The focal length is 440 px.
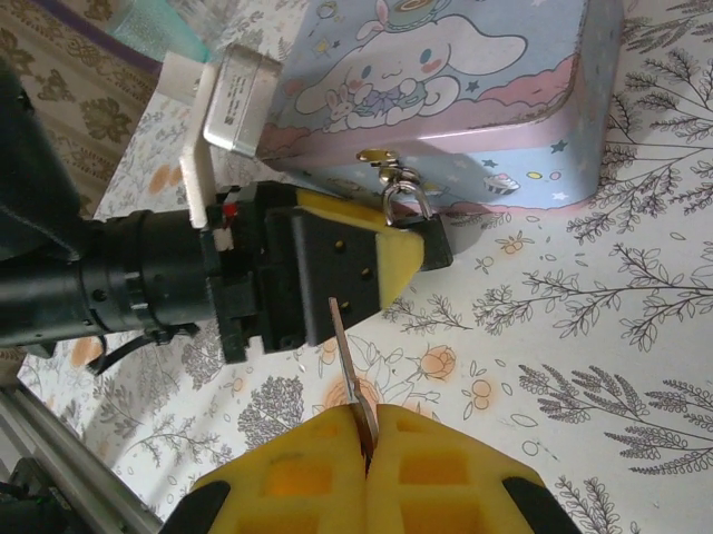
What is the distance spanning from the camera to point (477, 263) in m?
0.228

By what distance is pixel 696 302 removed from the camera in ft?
0.549

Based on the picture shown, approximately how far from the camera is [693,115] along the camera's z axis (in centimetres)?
19.3

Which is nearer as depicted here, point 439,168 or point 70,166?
point 439,168

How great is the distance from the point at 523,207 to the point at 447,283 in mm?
55

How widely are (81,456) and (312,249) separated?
352mm

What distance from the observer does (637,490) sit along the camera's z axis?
15.7cm

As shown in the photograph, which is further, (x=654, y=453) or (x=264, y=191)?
(x=264, y=191)

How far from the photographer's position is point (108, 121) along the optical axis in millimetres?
656

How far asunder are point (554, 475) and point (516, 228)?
4.52 inches

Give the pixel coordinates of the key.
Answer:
(343, 355)

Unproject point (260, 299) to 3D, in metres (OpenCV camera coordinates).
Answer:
(-0.042, 0.014, 0.183)

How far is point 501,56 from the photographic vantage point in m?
0.172

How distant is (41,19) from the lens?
0.583 meters

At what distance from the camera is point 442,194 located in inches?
8.97

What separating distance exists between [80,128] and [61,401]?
0.403 m

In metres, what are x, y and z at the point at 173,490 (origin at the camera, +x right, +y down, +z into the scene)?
(-0.129, 0.154, 0.297)

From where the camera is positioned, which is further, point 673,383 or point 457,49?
point 457,49
